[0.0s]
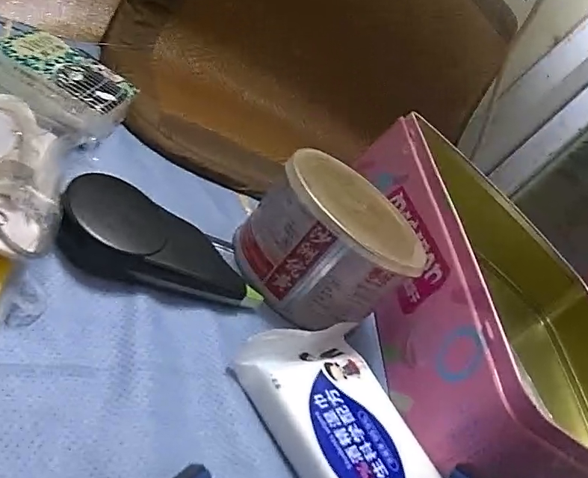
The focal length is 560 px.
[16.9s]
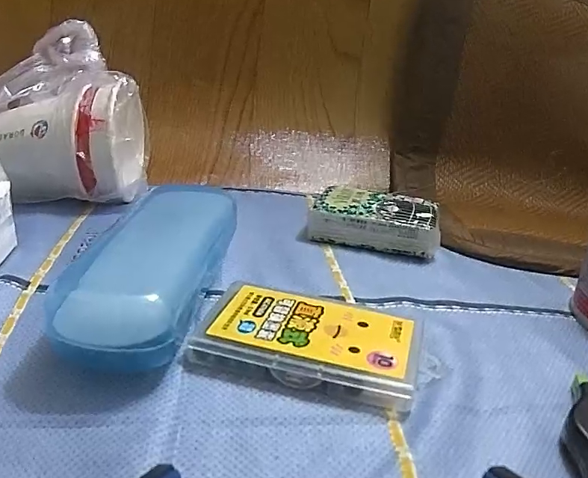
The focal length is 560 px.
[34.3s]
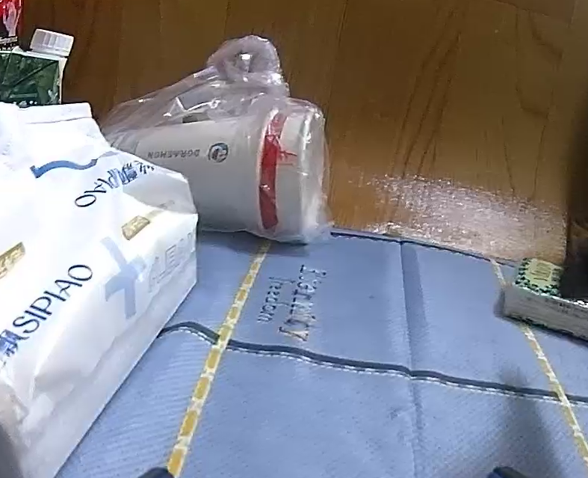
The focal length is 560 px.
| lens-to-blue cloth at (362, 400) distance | 0.20 metres |
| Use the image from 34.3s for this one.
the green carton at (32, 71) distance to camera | 0.30 metres |
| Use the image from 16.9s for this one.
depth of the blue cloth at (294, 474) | 0.15 metres |
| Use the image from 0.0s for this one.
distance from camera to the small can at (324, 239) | 0.23 metres |
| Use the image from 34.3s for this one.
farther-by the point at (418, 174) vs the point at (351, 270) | 0.10 metres |
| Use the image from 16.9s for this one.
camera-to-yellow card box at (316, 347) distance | 0.20 metres |
